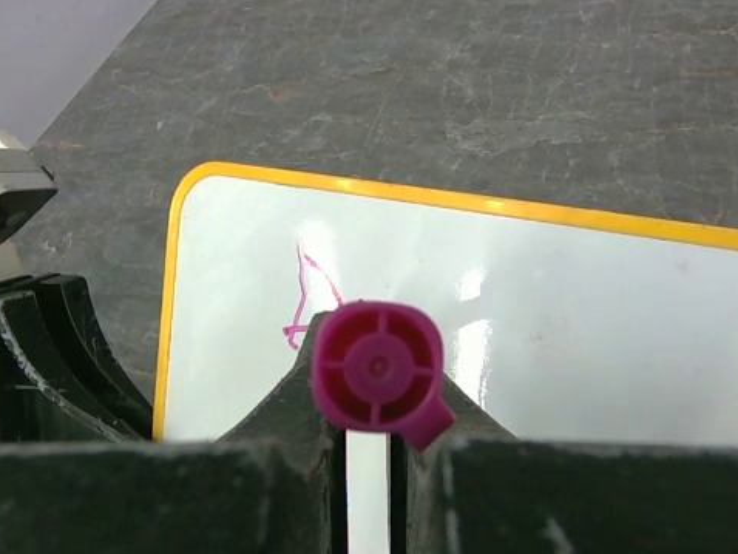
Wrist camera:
Q: From this vantage point, how far off is the purple marker at (379, 369)? Use m. Answer in a sentence. (Use "skip" if it's out of view.)
A: The purple marker at (379, 369) sits about 0.070 metres away.
Q: Check whether the distance from the camera to the spot at pixel (277, 139) exceeds 0.83 metres.
A: no
